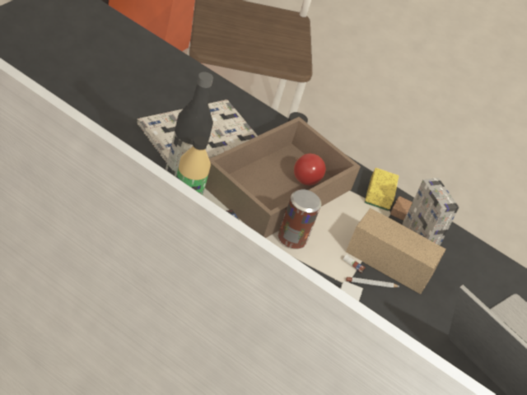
Q: Looking at this photo, what's the depth of the box near (394, 250) in centimetres? Digits only.
A: 210
Q: How much is the distance from the pencil near (370, 282) to the can near (299, 219) in centimetres? Digits only.
A: 21
Q: Along the camera's viewing axis, how much farther is pixel (436, 30) than pixel (237, 25) in centimetres? Digits only.
A: 122
Q: distance camera the can near (299, 219)
[centimetres] Digits only.
A: 208
Q: how far away is the pencil near (370, 282) from the camera in this shot
[centimetres] Digits only.
A: 211
Q: What's the range from the camera to pixel (304, 203) in centimetres? Digits only.
A: 207
Q: Which is farther out, pixel (376, 205) or pixel (4, 68)?
A: pixel (376, 205)
Q: What's the distance from my viewpoint to pixel (422, 198) in centimetres? Digits only.
A: 215
